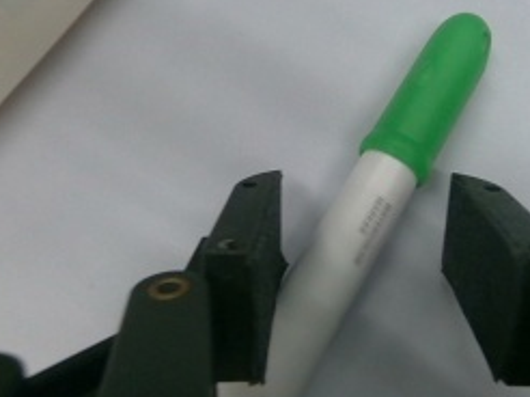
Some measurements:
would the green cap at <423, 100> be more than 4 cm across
No.
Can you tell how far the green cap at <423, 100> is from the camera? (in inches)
4.4 in.
